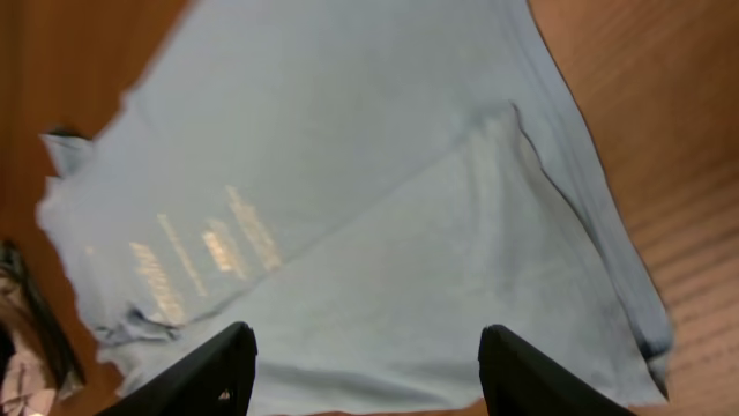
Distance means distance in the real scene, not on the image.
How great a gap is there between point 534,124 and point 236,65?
22.4 cm

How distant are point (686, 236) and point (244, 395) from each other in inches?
8.18

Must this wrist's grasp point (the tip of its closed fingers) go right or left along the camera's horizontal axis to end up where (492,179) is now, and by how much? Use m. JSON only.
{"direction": "right", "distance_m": 0.074}

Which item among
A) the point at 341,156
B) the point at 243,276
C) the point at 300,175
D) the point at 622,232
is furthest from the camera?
the point at 243,276

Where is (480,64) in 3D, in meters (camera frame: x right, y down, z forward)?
(0.063, -0.078, 0.205)

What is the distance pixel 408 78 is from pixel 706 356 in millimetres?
217

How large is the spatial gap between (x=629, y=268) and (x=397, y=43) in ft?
0.59

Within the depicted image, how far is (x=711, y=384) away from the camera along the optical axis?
192 mm

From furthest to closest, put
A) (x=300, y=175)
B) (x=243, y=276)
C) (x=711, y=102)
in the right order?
(x=243, y=276), (x=300, y=175), (x=711, y=102)

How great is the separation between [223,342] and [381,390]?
26.3 centimetres

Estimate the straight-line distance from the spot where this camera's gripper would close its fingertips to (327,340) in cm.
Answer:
24.5

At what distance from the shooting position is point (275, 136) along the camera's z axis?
11.50 inches

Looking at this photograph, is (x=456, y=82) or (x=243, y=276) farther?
(x=243, y=276)

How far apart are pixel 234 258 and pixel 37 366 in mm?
524

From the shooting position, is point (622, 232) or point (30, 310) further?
point (30, 310)

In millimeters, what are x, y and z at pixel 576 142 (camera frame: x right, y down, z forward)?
(109, -33, 192)

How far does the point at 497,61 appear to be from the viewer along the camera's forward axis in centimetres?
20.0

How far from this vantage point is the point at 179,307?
17.14 inches

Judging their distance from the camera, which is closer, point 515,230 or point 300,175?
point 515,230

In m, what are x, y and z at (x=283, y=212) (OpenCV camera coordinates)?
(-0.068, 0.005, 0.309)

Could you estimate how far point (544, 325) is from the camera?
22.6cm

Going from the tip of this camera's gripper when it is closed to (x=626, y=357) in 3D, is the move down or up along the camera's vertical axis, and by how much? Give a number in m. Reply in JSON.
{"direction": "down", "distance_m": 0.050}

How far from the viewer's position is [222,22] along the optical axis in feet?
0.95

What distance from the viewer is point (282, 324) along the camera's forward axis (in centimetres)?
34.8

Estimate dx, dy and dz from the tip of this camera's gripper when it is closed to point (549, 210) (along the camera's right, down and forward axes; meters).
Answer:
(0.102, -0.032, 0.113)

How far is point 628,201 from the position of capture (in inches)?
7.39

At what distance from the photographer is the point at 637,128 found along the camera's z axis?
178mm
